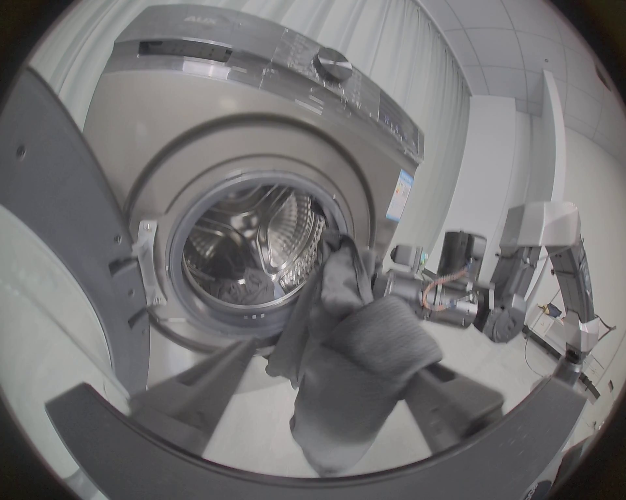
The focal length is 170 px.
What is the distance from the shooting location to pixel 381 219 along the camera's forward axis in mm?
355

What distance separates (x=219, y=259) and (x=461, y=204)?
2715 mm

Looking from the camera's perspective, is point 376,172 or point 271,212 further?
point 271,212

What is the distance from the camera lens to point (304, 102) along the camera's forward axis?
0.587ft

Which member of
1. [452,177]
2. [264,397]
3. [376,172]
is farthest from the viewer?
[452,177]

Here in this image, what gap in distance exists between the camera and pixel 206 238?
0.477 meters

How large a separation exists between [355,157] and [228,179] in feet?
0.651

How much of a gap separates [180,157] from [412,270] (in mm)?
319

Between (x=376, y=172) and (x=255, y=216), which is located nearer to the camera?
(x=376, y=172)

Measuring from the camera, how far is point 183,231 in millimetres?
184

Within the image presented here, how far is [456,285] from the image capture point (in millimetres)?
166

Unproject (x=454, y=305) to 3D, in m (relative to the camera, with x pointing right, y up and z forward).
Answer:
(0.170, -0.068, 0.161)

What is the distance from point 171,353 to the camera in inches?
9.14

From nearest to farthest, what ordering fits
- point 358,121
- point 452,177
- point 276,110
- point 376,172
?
point 276,110
point 358,121
point 376,172
point 452,177

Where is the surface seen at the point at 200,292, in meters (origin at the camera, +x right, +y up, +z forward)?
(-0.220, -0.084, 0.286)

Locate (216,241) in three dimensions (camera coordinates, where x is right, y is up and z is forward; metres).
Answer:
(-0.308, 0.027, 0.495)

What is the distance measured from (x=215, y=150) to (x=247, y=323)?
1.074 feet

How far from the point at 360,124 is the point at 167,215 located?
30.9cm

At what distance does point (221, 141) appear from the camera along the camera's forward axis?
0.168 meters

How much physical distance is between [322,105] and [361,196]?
6.77 inches

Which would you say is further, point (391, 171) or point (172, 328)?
point (391, 171)

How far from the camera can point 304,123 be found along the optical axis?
19.5cm

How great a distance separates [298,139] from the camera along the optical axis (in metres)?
0.211
